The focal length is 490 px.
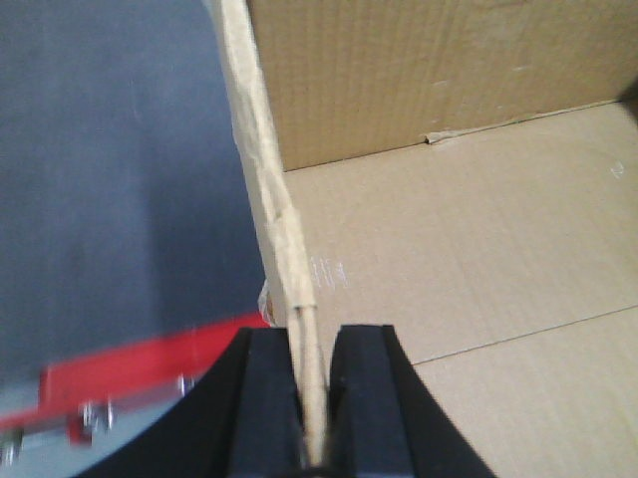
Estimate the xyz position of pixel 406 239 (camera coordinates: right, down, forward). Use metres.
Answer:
(0.064, 0.015, 0.319)

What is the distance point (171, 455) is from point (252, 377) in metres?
0.024

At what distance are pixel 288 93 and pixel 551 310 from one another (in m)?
0.203

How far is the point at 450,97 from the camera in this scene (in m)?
0.313

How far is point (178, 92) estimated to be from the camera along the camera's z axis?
60.1 cm

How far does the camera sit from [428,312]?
0.295 meters

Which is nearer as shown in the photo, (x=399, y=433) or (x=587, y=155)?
(x=399, y=433)

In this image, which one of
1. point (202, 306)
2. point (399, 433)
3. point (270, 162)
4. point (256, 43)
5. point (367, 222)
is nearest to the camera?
point (399, 433)

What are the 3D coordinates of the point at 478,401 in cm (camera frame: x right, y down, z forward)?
(9.5, 10.2, 27.5)

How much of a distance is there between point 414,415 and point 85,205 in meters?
0.509

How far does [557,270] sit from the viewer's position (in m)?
0.310

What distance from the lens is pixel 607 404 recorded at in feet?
0.900

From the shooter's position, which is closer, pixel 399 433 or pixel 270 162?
pixel 399 433

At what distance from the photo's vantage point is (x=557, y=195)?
13.28 inches

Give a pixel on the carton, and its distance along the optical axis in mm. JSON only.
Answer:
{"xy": [469, 250], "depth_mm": 316}

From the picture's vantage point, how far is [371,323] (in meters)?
0.290

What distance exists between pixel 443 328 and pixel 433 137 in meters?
0.131

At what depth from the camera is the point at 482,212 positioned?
329 millimetres
